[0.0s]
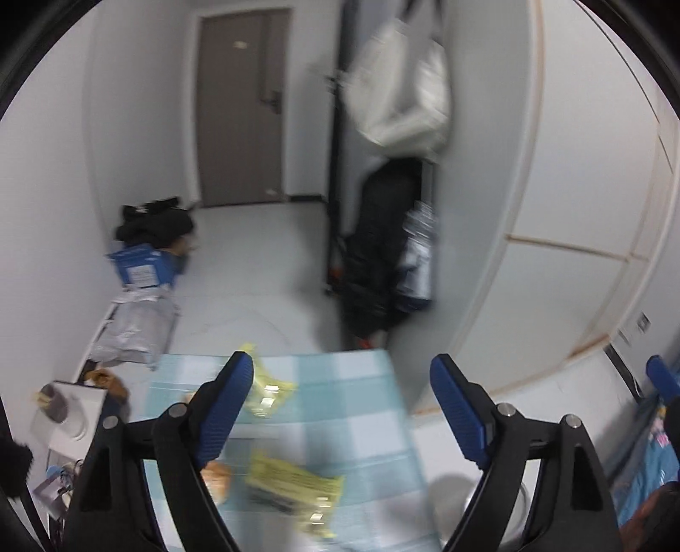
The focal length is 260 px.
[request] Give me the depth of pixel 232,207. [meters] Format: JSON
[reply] {"result_m": 2.191}
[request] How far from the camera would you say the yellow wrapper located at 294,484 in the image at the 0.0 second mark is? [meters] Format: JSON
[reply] {"result_m": 0.254}
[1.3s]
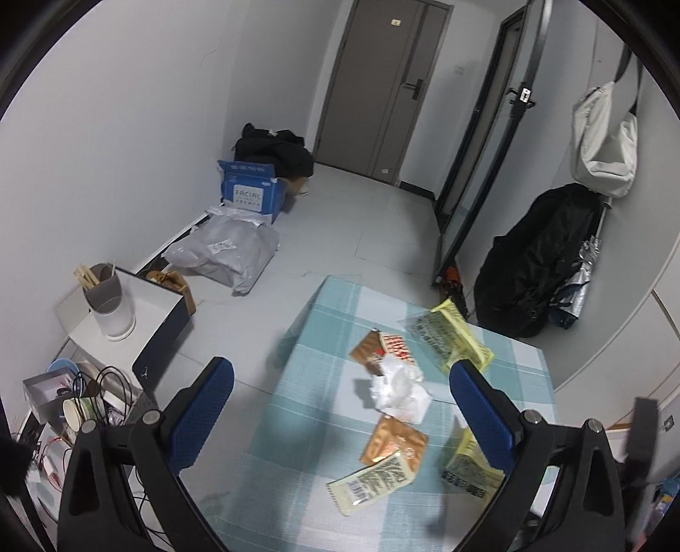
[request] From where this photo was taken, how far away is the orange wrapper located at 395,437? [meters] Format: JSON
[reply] {"result_m": 0.228}
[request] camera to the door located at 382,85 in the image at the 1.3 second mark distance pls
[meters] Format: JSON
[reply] {"result_m": 1.701}
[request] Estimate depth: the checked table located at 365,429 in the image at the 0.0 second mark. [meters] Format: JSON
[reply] {"result_m": 0.346}
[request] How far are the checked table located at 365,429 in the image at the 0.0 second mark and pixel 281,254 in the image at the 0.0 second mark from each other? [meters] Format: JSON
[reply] {"result_m": 1.319}
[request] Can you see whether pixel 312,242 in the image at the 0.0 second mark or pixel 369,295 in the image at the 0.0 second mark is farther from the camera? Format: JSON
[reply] {"result": "pixel 312,242 in the image at the 0.0 second mark"}
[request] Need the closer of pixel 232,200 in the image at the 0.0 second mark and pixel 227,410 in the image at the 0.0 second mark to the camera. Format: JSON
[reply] {"result": "pixel 227,410 in the image at the 0.0 second mark"}
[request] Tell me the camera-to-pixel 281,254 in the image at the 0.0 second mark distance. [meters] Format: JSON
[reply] {"result_m": 1.537}
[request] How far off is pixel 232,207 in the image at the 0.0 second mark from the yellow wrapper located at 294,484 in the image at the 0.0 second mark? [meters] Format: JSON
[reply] {"result_m": 2.367}
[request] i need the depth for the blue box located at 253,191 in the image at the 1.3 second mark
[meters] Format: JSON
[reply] {"result_m": 1.099}
